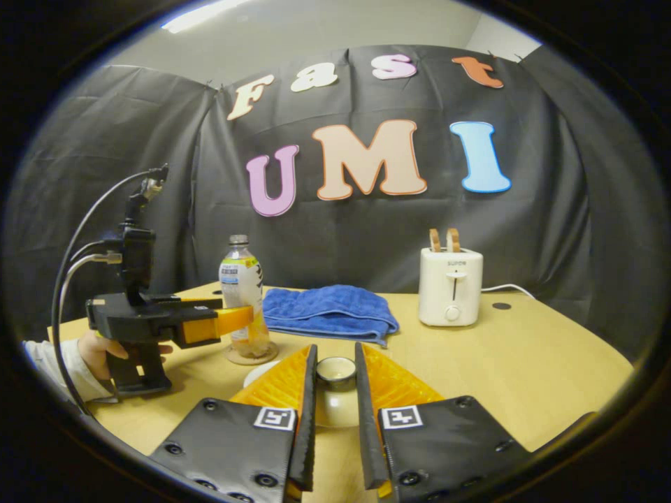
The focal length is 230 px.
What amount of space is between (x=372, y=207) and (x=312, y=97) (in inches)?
26.02

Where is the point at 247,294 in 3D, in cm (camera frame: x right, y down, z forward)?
(-12.2, 6.7, 28.7)

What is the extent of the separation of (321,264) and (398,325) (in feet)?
1.49

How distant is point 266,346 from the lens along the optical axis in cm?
31.8

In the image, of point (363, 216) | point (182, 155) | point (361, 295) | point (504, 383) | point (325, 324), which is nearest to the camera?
point (504, 383)

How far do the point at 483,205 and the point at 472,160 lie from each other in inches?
6.94

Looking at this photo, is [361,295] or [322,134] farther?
[322,134]

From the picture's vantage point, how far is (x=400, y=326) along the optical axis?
438 millimetres

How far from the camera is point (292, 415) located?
0.06 m

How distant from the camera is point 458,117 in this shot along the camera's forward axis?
0.57 m

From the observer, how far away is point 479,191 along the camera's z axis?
1.896 ft

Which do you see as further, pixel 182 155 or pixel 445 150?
pixel 182 155

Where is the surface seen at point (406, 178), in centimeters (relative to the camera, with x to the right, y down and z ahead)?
(23.3, -27.5, 67.7)

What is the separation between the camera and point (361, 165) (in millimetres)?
724

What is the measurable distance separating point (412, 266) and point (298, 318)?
424 millimetres

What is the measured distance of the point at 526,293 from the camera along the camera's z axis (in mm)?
490

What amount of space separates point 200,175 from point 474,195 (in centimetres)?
128.8

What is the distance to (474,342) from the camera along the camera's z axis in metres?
0.32

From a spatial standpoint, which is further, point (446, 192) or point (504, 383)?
point (446, 192)

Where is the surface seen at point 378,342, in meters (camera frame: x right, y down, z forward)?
(0.076, 0.183, 0.361)

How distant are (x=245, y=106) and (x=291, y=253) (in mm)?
984

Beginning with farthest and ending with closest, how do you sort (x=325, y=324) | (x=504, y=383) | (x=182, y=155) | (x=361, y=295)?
(x=182, y=155), (x=361, y=295), (x=325, y=324), (x=504, y=383)

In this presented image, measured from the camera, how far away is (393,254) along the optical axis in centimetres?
71.9
